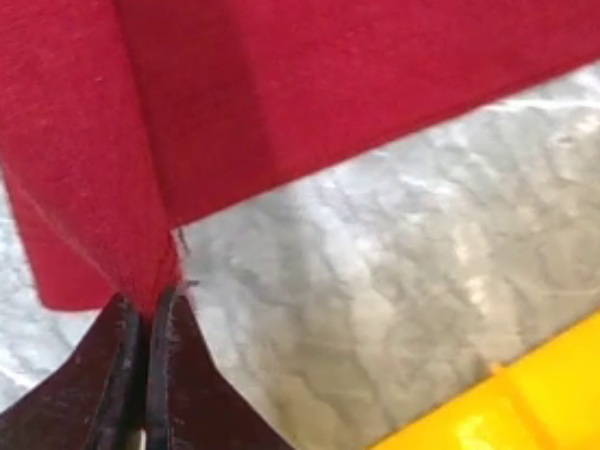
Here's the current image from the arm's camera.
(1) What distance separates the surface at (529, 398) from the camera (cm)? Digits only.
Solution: 20.3
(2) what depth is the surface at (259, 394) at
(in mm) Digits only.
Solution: 223
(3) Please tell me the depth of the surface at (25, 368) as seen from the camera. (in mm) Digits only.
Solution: 212
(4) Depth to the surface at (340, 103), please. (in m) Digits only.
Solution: 0.196
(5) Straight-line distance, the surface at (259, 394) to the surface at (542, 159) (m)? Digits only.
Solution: 0.090
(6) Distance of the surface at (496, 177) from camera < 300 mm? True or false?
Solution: true
